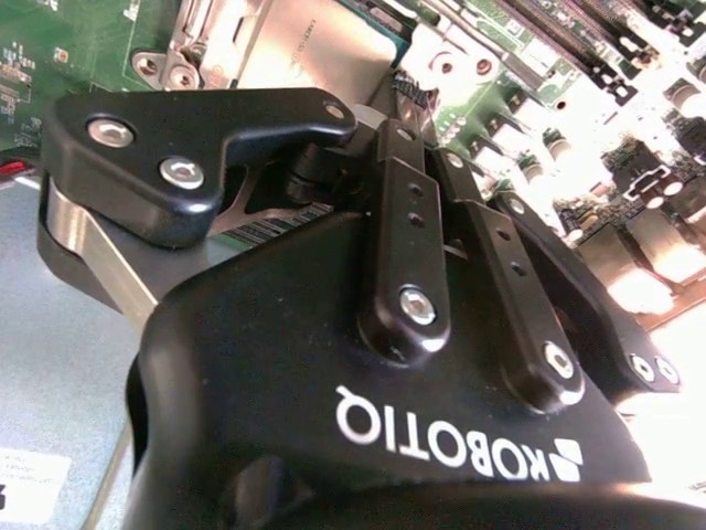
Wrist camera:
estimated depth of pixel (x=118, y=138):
6.9cm.
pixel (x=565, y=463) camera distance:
6.2cm.
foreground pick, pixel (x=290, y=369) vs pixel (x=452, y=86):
Pixel (x=290, y=369).
